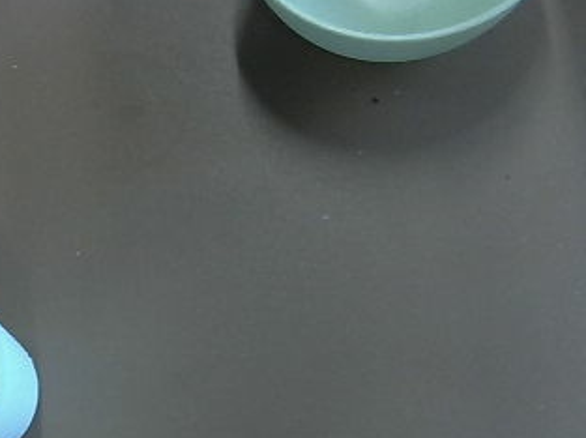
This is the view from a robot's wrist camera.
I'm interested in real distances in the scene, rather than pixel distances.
### Please give distance of the spot at pixel (519, 311) from the spot at pixel (379, 337).
The distance from the spot at pixel (519, 311) to the spot at pixel (379, 337) is 5.7 cm.

### camera to the spot at pixel (77, 343) distance pls
From where the picture was taken, the spot at pixel (77, 343) is about 36.5 cm away.

### How far does the spot at pixel (519, 311) lie from the point of view of this shot?
The distance from the camera to the spot at pixel (519, 311) is 36.5 cm.

